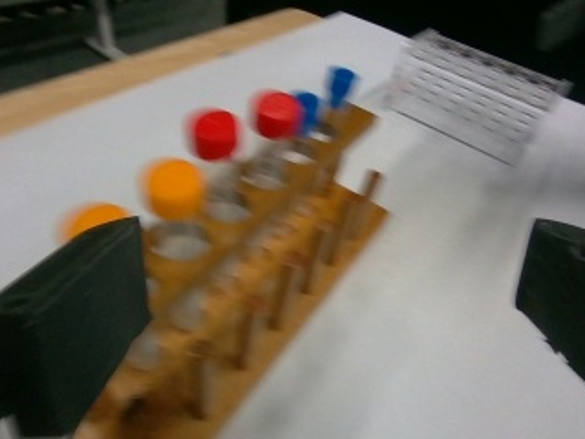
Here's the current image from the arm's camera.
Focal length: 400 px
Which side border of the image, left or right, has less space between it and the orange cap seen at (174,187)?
left

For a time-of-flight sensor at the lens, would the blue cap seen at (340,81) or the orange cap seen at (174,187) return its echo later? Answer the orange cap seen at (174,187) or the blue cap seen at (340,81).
the blue cap

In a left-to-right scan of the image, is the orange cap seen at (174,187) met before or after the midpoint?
before

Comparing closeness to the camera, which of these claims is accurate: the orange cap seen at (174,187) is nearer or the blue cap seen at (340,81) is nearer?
the orange cap is nearer

